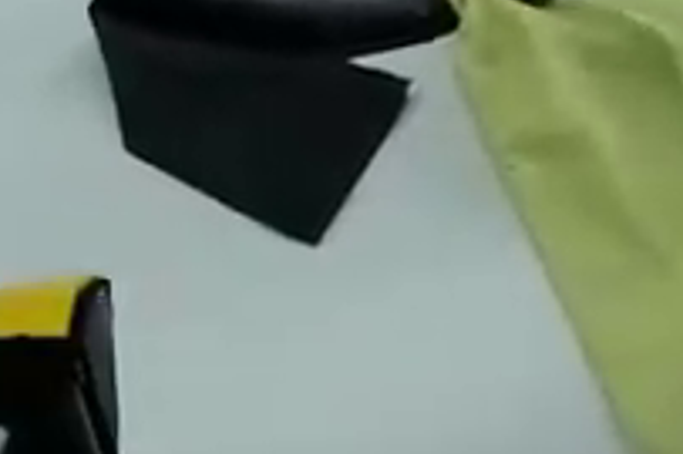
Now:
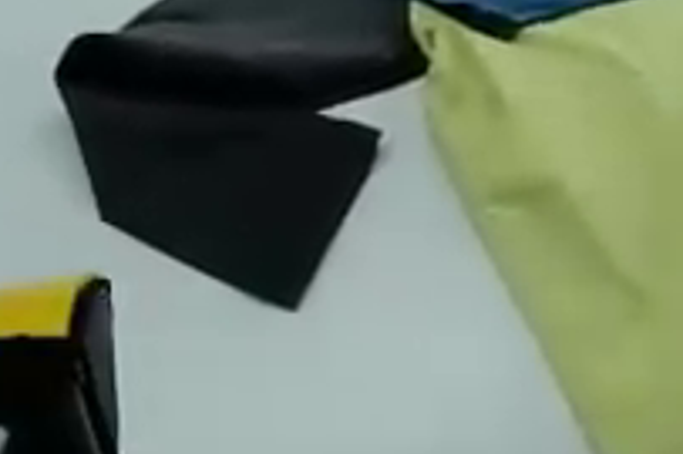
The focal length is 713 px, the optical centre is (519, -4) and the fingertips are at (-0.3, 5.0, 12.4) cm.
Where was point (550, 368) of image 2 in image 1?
[566, 318]
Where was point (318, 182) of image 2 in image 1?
[346, 125]
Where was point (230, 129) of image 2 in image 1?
[261, 70]
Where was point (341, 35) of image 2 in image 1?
out of view
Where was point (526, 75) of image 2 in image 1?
[555, 39]
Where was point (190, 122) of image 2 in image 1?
[221, 61]
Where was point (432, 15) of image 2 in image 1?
out of view
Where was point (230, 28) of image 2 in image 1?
out of view
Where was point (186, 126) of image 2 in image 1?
[218, 64]
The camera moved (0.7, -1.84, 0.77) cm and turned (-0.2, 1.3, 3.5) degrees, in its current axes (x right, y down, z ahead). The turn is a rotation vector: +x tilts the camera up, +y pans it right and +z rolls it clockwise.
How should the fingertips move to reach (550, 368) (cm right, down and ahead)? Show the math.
Match in image 1: (566, 318)
Lens distortion: too large to triangulate
Depth ≈ 20.9 cm
Right of the camera ≈ 1.0 cm
Down from the camera ≈ 12.1 cm
Offset = (right, down, depth) - fingertips = (1.0, 12.1, 20.9) - (-0.3, 5.0, 12.4) = (1.3, 7.1, 8.5) cm
Between the fingers? no
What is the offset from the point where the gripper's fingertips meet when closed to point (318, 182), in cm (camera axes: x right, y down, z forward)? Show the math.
Match in image 1: (346, 125)
Lens distortion: too large to triangulate
Depth ≈ 26.4 cm
Right of the camera ≈ -7.9 cm
Down from the camera ≈ 7.3 cm
Offset = (right, down, depth) - fingertips = (-7.9, 7.3, 26.4) - (-0.3, 5.0, 12.4) = (-7.6, 2.3, 14.0) cm
Between the fingers? no
